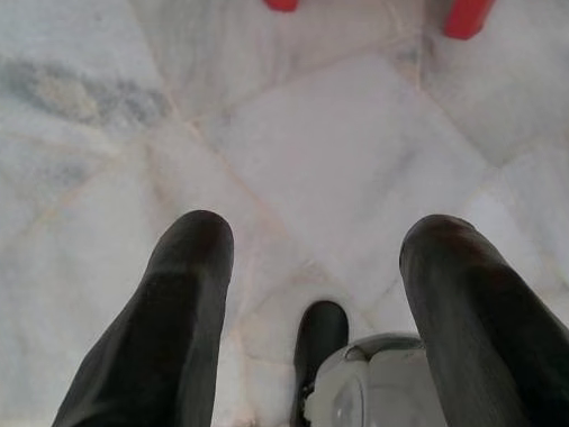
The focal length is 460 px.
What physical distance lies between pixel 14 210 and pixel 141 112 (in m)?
0.234

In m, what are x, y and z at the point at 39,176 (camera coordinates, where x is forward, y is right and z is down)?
(0.672, -0.362, -0.054)

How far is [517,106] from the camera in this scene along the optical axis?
695 mm

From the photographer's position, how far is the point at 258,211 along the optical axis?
26.18 inches

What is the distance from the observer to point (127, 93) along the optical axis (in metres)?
0.690

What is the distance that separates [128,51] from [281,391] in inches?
21.78

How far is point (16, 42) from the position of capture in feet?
2.306

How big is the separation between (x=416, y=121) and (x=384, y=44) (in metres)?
0.131

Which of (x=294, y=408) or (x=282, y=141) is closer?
(x=294, y=408)

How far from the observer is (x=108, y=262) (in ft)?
2.151

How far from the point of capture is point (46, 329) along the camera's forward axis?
2.109 ft

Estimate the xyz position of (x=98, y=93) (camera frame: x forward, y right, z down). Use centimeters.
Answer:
(69.0, -28.2, -18.0)

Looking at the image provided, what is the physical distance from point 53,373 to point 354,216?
482mm

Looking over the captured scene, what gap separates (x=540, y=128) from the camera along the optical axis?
2.267 feet

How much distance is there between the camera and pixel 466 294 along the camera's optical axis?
0.248 feet

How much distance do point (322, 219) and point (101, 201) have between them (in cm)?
32.2

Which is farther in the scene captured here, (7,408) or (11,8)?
(11,8)

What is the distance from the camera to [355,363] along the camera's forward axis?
31.3cm

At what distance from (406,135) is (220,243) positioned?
0.628 meters

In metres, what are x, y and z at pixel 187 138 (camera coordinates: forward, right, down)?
(0.680, -0.145, -0.110)

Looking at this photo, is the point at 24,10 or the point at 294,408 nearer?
the point at 294,408
